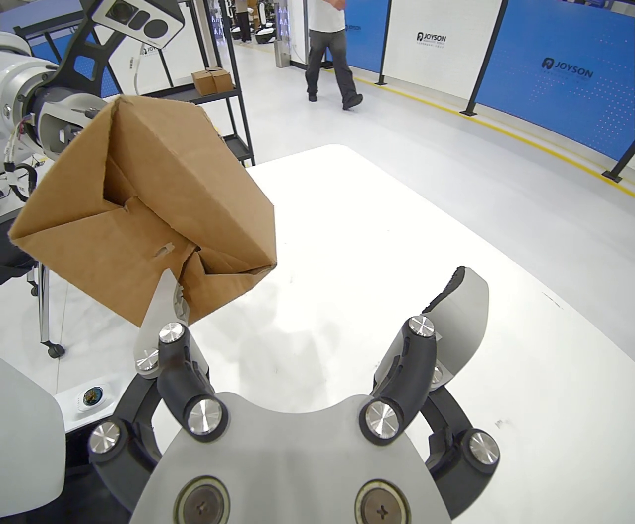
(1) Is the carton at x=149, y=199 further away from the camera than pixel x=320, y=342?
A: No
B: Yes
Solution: A
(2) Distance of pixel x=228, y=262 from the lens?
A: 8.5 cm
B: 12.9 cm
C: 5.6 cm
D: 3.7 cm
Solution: B
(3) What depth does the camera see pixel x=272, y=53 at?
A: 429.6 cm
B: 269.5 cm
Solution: A
